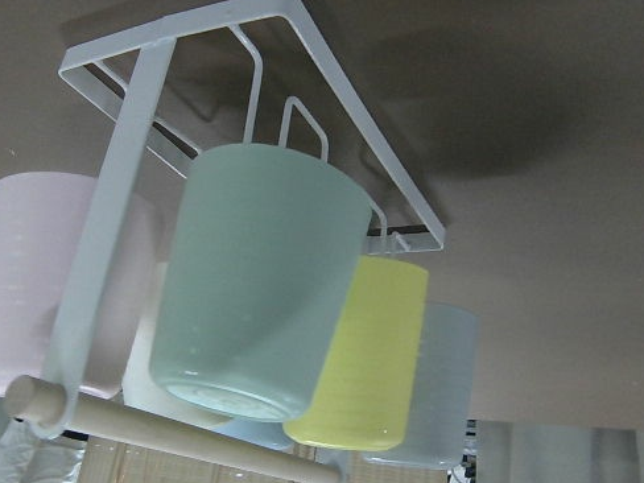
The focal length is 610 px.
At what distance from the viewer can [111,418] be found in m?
0.223

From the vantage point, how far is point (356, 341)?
26.6 centimetres

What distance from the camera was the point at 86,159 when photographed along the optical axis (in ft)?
1.331

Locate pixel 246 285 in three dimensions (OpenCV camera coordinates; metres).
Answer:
(-0.024, 0.014, 0.198)

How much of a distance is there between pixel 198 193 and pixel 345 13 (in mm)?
103

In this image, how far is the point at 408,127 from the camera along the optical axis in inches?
12.70

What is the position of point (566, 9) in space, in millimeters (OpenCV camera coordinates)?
(95, -90, 238)

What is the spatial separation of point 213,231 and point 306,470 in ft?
0.643

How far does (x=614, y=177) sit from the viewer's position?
33.6 cm

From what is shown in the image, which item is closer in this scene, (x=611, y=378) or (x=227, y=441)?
(x=227, y=441)

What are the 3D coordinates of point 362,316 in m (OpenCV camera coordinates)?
(0.018, 0.032, 0.267)

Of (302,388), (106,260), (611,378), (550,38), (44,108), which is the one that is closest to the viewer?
(302,388)

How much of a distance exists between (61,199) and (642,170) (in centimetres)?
28.7

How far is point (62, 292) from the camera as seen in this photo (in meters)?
0.236

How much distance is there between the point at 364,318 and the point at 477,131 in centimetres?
12.0

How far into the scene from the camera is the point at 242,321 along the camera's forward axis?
194 mm

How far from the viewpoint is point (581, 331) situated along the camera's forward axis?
571 millimetres

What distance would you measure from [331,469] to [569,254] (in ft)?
0.713

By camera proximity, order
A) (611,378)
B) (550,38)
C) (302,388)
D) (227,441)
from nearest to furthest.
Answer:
(302,388) < (550,38) < (227,441) < (611,378)

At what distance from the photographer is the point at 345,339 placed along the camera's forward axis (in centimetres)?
26.6

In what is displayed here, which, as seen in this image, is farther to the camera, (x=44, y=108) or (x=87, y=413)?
(x=44, y=108)

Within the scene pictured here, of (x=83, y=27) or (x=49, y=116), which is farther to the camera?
(x=49, y=116)

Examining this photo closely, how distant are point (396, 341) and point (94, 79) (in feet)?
0.667
